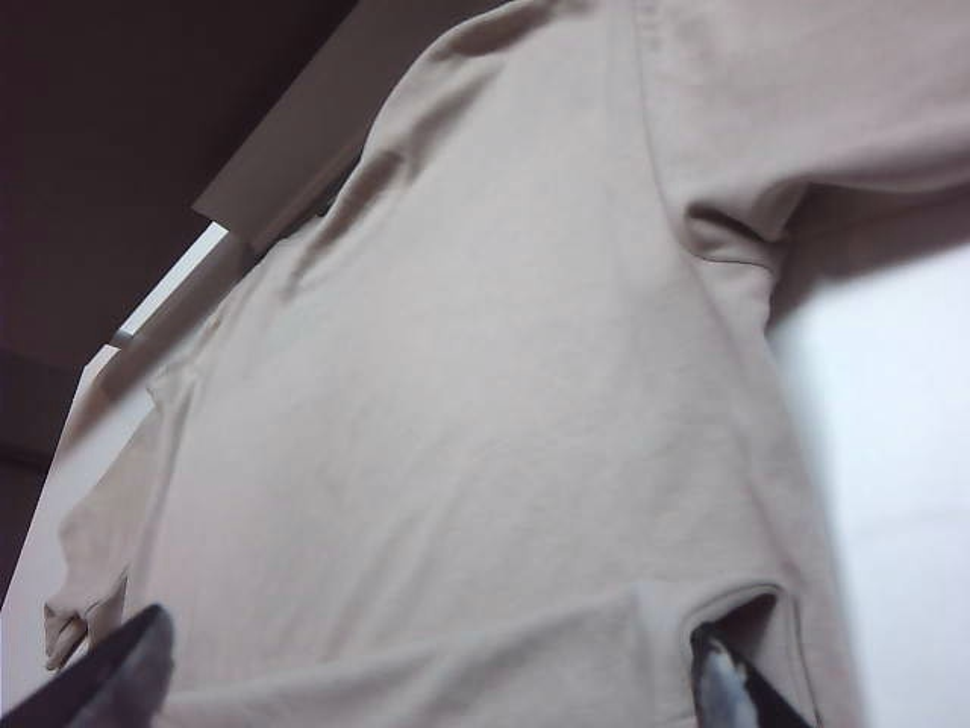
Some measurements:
forward reach from fingertips to the cloth seen at (449, 478) - 6.1 inches
gripper tip distance to the sleeve seen at (776, 102) - 8.3 inches
